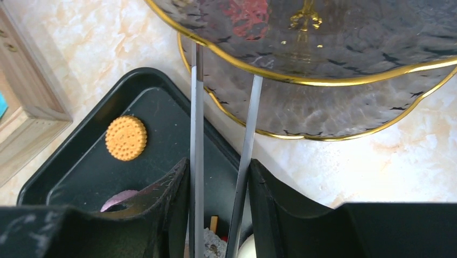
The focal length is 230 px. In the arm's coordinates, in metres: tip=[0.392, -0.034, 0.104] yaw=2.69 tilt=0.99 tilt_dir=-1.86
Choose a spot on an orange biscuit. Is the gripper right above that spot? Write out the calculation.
Orange biscuit: at (126, 137)
Spot straight below the gripper: (241, 160)
Error right in the image ~ -0.126 m
Error up in the image ~ 0.023 m
Image right, in the arm's axes = (cos(yaw), sin(yaw)) = (cos(2.69), sin(2.69)) = (-0.900, 0.436)
Image up, in the arm's axes = (-sin(yaw), cos(yaw)) = (-0.436, -0.900)
Move = error right * image right + error up * image up = -0.126 * (-0.900, 0.436) + 0.023 * (-0.436, -0.900) = (0.103, -0.076) m
Goal = tip + move = (0.392, -0.034) + (0.103, -0.076) = (0.495, -0.110) m
Distance to move = sqrt(0.103**2 + (-0.076)**2) = 0.128 m
Lined up (within 0.02 m)? 0.128 >= 0.02, so no
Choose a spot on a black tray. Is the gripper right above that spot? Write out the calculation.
Black tray: at (81, 176)
Spot straight below the gripper: (241, 160)
Error right in the image ~ -0.196 m
Error up in the image ~ -0.020 m
Image right, in the arm's axes = (cos(yaw), sin(yaw)) = (cos(2.69), sin(2.69)) = (-0.900, 0.436)
Image up, in the arm's axes = (-sin(yaw), cos(yaw)) = (-0.436, -0.900)
Move = error right * image right + error up * image up = -0.196 * (-0.900, 0.436) + (-0.020) * (-0.436, -0.900) = (0.185, -0.067) m
Goal = tip + move = (0.392, -0.034) + (0.185, -0.067) = (0.577, -0.101) m
Distance to move = sqrt(0.185**2 + (-0.067)**2) = 0.197 m
Lined up (within 0.02 m)? 0.197 >= 0.02, so no
